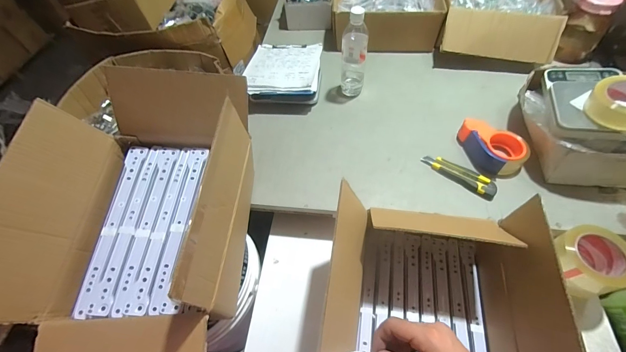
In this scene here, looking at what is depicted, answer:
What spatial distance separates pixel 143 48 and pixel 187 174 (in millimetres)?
576

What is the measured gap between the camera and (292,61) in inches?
33.94

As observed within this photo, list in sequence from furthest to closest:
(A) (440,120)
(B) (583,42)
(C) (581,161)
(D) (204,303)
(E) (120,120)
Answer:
(B) (583,42) → (A) (440,120) → (C) (581,161) → (E) (120,120) → (D) (204,303)

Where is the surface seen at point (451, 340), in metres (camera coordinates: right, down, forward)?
(0.147, 0.174, 0.303)

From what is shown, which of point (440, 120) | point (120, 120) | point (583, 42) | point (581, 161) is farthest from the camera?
point (583, 42)

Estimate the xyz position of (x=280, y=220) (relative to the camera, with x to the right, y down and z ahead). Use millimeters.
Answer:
(-83, 110, 717)

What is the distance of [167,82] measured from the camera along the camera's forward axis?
0.500 m

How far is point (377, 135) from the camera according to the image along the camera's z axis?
73.6 centimetres

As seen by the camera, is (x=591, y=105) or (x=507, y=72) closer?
(x=591, y=105)

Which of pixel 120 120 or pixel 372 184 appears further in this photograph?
pixel 372 184

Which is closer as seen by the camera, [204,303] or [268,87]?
[204,303]

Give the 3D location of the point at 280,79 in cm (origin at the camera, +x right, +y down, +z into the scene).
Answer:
(-9.0, -26.6, 79.3)

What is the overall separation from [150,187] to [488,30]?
0.957 meters

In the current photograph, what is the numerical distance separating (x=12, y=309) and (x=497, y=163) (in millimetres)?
864

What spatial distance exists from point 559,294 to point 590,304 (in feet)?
1.021

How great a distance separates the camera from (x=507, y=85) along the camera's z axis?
2.648 feet

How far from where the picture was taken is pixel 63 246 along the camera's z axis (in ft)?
1.443

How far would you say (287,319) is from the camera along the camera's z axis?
23.48 inches

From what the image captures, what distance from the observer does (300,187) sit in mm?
651

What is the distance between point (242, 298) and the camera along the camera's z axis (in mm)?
589

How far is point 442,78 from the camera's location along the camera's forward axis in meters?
0.844

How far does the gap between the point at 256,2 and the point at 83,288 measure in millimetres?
1721

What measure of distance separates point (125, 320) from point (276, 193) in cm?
33.9
